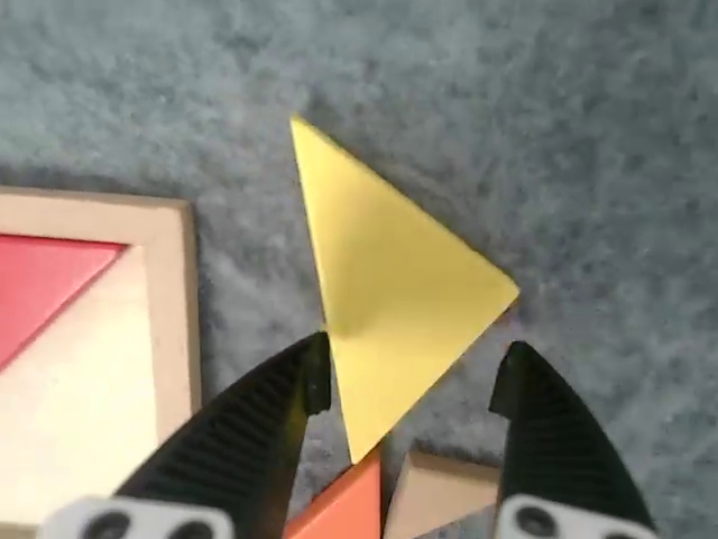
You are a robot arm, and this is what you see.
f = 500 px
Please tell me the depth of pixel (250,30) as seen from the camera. 11.2 centimeters
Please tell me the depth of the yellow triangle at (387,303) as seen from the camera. 12.5 centimeters
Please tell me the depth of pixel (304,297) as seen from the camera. 13.2 centimeters
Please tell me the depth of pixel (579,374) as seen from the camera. 13.8 centimeters
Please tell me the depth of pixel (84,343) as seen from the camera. 13.5 centimeters
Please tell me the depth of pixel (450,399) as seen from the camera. 14.2 centimeters
